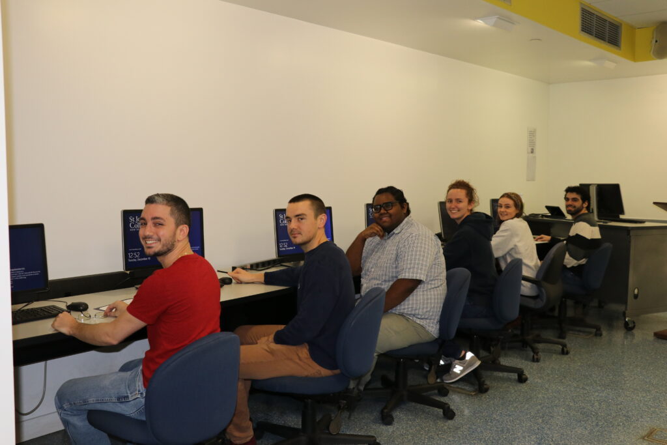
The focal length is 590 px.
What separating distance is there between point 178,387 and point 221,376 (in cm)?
15

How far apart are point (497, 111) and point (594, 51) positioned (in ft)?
4.09

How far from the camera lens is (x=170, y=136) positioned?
3654 millimetres

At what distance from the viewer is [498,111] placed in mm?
6785

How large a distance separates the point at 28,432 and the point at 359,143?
10.5 ft

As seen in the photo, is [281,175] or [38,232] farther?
[281,175]

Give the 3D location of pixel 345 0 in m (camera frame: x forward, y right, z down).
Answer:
(4.00, 0.08, -1.50)

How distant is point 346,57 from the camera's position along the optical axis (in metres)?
4.88

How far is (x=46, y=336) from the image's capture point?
2.32 meters

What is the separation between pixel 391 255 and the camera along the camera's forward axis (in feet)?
10.8

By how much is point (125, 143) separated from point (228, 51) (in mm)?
1013

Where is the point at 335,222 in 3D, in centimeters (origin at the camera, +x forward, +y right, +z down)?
(489, 2, 0)

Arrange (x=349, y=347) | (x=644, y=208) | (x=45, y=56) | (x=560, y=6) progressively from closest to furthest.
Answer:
(x=349, y=347), (x=45, y=56), (x=560, y=6), (x=644, y=208)

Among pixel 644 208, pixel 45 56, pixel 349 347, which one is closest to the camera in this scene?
pixel 349 347

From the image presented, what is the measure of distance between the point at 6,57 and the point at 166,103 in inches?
36.8

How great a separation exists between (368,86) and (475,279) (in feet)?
6.94

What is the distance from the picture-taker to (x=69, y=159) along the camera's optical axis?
3.17m

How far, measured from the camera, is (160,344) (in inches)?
84.1

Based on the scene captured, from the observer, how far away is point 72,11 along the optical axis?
314 centimetres

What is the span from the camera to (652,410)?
346cm

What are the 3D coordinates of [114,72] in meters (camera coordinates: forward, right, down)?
(3.35, -1.24, -0.85)

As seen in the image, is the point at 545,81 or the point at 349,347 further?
the point at 545,81

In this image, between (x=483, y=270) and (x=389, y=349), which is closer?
(x=389, y=349)
